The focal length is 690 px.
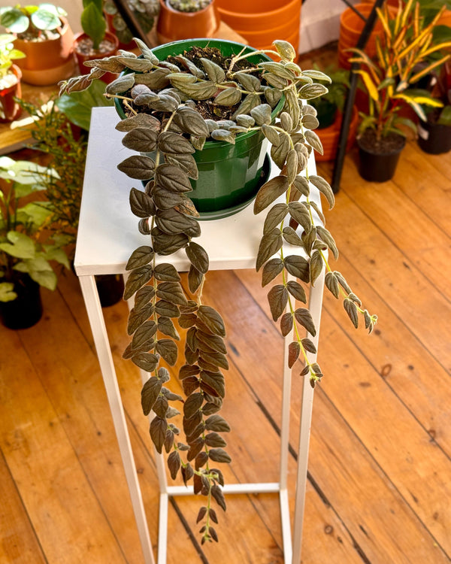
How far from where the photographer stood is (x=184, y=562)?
5.17 ft

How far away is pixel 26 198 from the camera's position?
2.26 metres

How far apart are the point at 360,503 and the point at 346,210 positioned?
965 mm

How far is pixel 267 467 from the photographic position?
172 cm

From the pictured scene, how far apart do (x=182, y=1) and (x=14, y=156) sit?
760 mm

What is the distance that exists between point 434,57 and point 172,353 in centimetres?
174

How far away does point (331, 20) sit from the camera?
2.72 m

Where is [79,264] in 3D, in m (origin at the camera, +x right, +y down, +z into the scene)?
(-0.19, -0.02, 0.90)

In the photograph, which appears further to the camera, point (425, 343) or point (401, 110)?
point (401, 110)

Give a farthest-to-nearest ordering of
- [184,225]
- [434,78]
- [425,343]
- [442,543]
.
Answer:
[434,78], [425,343], [442,543], [184,225]

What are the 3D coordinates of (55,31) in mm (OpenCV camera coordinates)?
(-473, -694, 1920)

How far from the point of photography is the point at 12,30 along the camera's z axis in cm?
181

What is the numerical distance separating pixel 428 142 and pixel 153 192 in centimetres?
177

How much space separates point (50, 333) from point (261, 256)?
4.06ft

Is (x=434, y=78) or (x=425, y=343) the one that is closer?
(x=425, y=343)

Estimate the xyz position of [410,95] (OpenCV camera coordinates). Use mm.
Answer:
(584, -589, 2180)

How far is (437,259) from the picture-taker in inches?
82.8

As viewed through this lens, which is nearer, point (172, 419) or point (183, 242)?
point (183, 242)

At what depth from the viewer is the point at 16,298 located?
183 centimetres

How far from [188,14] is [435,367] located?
1150mm

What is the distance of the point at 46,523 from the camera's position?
164 cm

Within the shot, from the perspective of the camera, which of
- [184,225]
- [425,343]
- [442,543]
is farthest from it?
[425,343]

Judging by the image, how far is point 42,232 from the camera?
7.13ft
